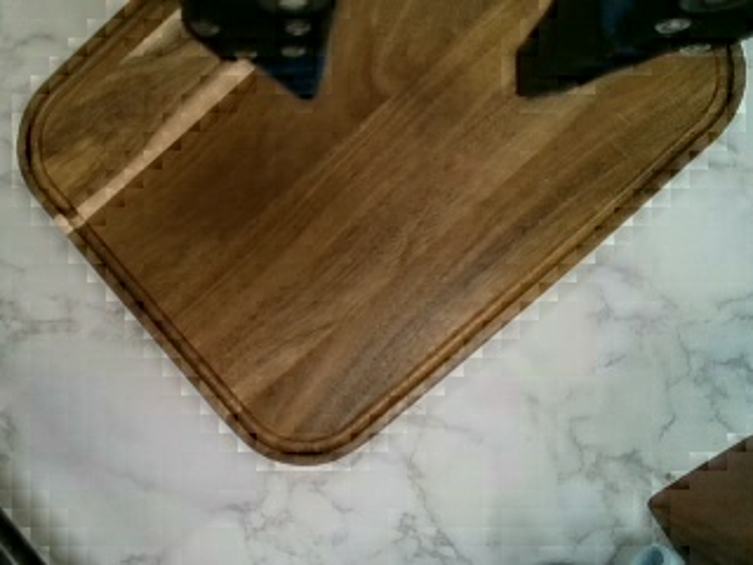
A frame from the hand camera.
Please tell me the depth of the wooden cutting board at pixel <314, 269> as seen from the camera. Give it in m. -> 0.451m.
